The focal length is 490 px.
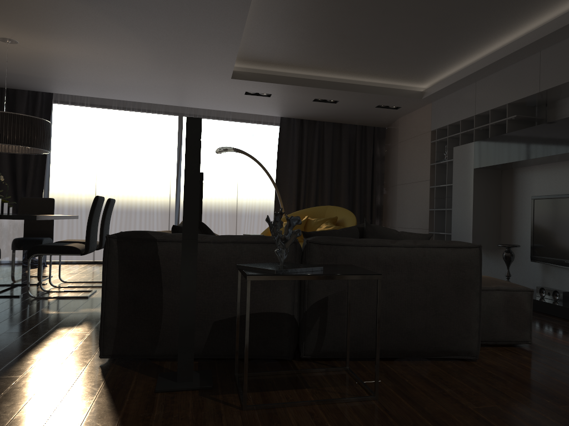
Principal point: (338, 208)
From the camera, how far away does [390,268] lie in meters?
2.76

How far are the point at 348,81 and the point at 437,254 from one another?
4275 mm

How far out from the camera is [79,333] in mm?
3235

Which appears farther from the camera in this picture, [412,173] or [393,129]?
[393,129]

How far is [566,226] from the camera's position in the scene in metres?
4.68

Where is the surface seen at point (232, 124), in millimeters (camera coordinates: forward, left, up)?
(8420, 1819, 1443)

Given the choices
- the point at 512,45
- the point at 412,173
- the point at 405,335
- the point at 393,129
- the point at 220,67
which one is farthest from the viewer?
the point at 393,129

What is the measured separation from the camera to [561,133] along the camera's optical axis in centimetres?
444

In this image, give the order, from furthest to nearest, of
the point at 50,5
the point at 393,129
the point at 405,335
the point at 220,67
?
1. the point at 393,129
2. the point at 220,67
3. the point at 50,5
4. the point at 405,335

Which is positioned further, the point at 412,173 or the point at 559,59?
the point at 412,173

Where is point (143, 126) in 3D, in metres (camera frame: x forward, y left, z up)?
(7.83, 3.12, 1.31)

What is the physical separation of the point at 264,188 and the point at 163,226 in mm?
1793

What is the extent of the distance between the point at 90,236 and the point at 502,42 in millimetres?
4527

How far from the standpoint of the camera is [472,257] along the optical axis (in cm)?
284

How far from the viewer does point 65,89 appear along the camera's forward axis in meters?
6.76

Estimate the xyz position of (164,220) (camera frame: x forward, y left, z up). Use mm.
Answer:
(7976, 2840, -202)

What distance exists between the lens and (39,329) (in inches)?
130

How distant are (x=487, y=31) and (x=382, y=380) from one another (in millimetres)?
3715

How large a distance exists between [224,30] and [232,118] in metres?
4.03

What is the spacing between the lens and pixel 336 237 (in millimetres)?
2850

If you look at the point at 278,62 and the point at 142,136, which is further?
the point at 142,136

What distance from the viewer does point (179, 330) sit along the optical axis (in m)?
2.29

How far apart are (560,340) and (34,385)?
10.4 feet
